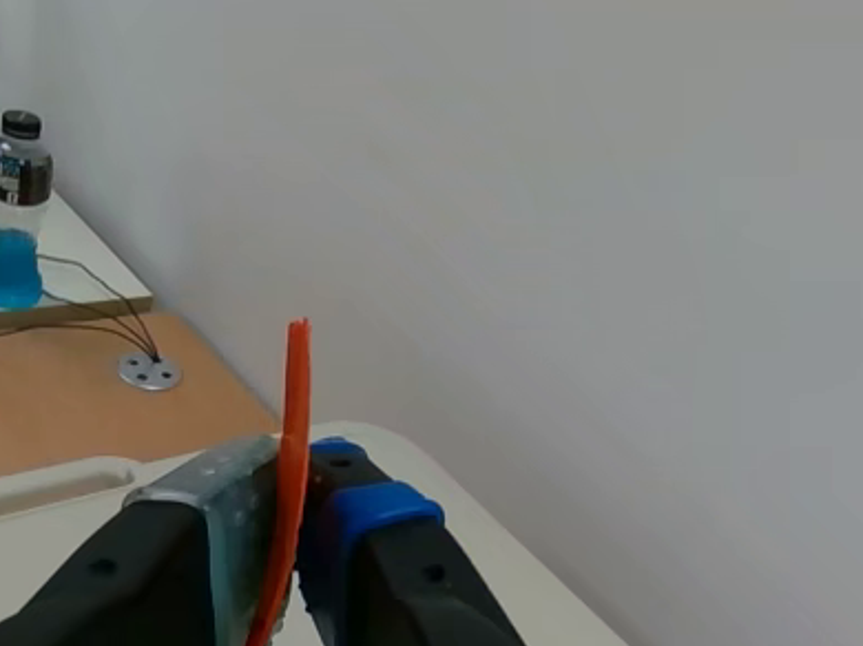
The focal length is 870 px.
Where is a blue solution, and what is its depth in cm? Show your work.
Position in the image: (7, 275)
Edge pixels: (11, 228), (11, 308)
Size in the image = 308 - 228 = 80 px
Physical size ≈ 9.2 cm
Depth = focal length · physical size / size in the image = 870 · 9.2 / 80 = 100.0 cm
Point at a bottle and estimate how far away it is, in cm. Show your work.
Position in the image: (18, 160)
Edge pixels: (13, 308), (21, 112)
Size in the image = √((21 - 13)² + (308 - 112)²) = 196 px
Physical size ≈ 22.5 cm
Depth = focal length · physical size / size in the image = 870 · 22.5 / 196 = 99.9 cm
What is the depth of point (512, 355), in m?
0.761
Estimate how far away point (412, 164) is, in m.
0.791
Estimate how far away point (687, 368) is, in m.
0.646
